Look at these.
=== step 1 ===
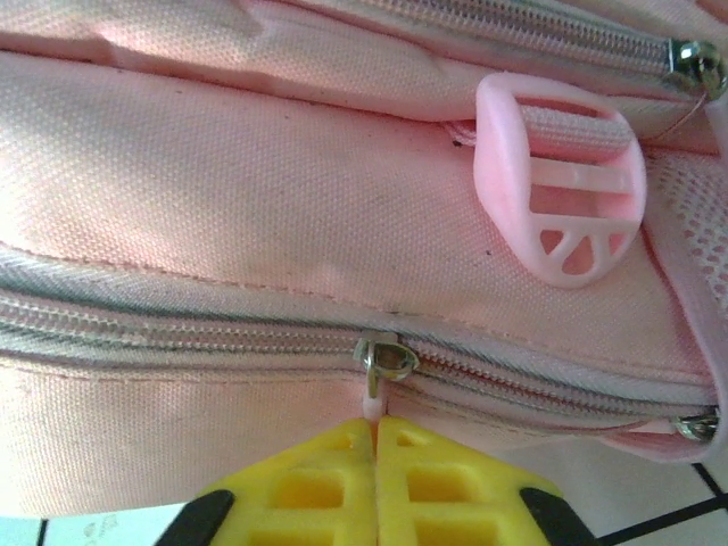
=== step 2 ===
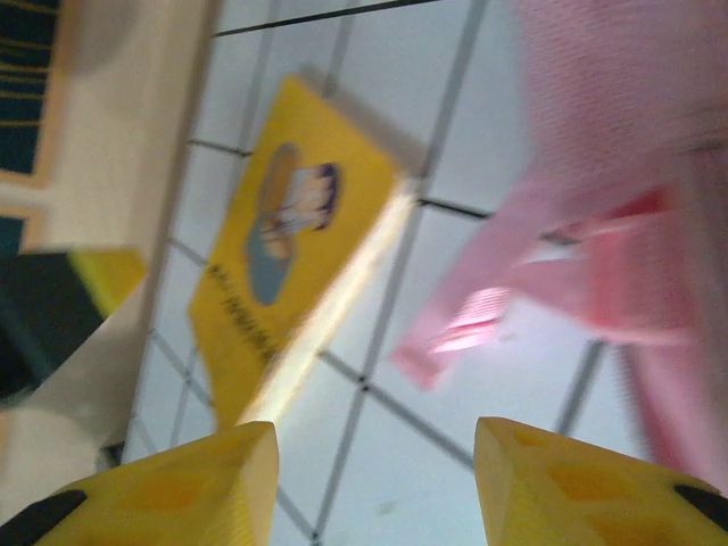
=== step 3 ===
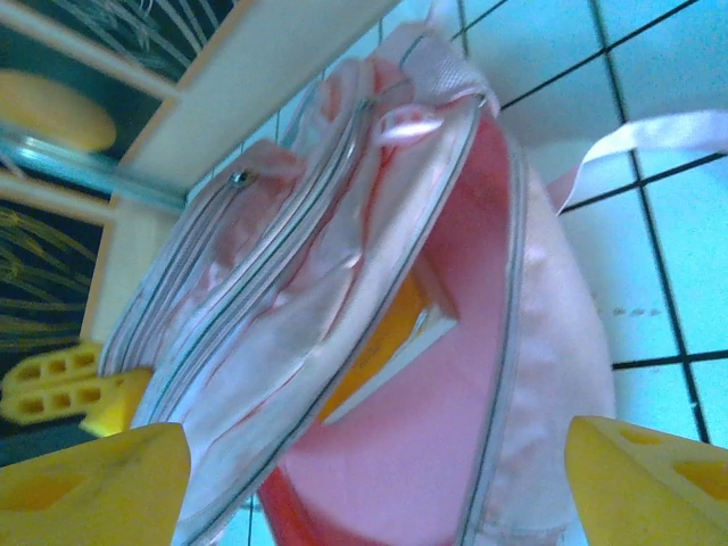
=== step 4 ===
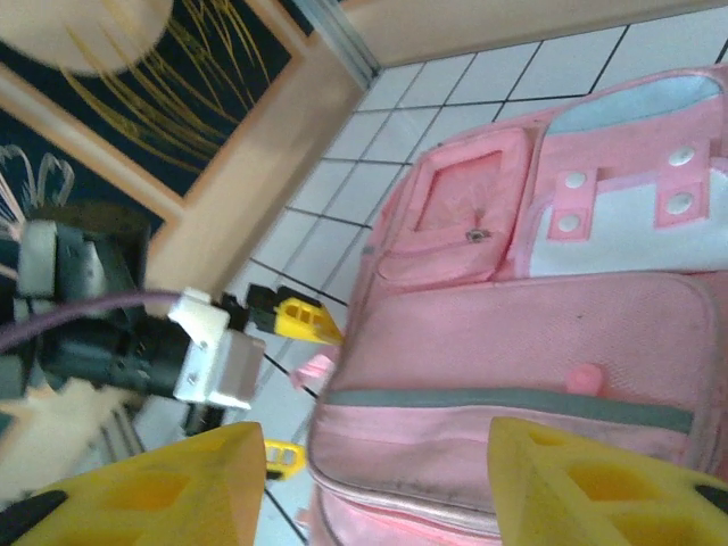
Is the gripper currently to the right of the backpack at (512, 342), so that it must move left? No
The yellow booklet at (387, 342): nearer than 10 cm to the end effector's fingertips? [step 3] No
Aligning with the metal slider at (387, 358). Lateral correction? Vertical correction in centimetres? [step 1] The in-plane displacement between the gripper axis and the metal slider at (387, 358) amounts to 0.3 cm right and 1.6 cm up.
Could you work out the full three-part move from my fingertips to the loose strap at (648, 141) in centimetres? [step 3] The gripper-frame move from the fingertips to the loose strap at (648, 141) is 16.1 cm right, 2.8 cm up and 19.7 cm forward.
